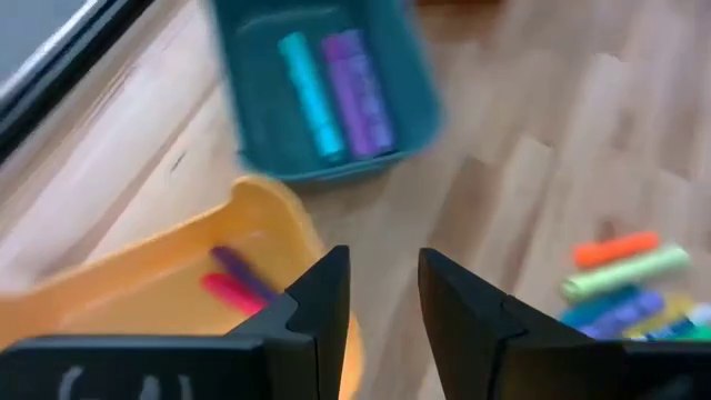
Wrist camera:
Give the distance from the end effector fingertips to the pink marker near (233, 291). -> Around 7.3 inches, I'd say.
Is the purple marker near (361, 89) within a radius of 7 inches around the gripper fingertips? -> No.
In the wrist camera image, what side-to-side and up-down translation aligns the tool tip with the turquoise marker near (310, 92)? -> You'd go 2.0 inches left and 1.5 inches up.
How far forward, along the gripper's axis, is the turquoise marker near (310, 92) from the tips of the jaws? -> Something like 8.6 inches.
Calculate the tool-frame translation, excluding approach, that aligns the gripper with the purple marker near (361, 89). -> The gripper should go 0.3 inches left and 1.6 inches up.
